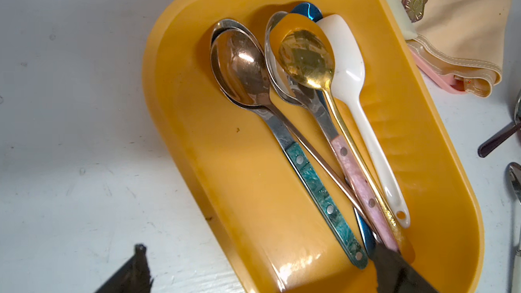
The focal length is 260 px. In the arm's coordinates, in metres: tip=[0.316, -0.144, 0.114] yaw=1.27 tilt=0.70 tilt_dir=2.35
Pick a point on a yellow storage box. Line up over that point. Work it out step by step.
Yellow storage box: pixel (222, 167)
Spot straight below the gripper: (210, 206)
Error right in the image ≈ 0.009 m
Error up in the image ≈ 0.026 m
Image right, in the arm's axes = (cos(yaw), sin(yaw)) = (cos(1.27), sin(1.27)) = (0.296, 0.955)
Image up, in the arm's axes = (-sin(yaw), cos(yaw)) = (-0.955, 0.296)
Move = error right × image right + error up × image up = 0.009 × (0.296, 0.955) + 0.026 × (-0.955, 0.296) = (-0.022, 0.016) m
Goal = tip + move = (0.316, -0.144) + (-0.022, 0.016) = (0.294, -0.128) m
Length of the move = √((-0.022)² + 0.016²) = 0.027 m
Lined up before moving (within 0.02 m)? 0.027 ≥ 0.02, so no
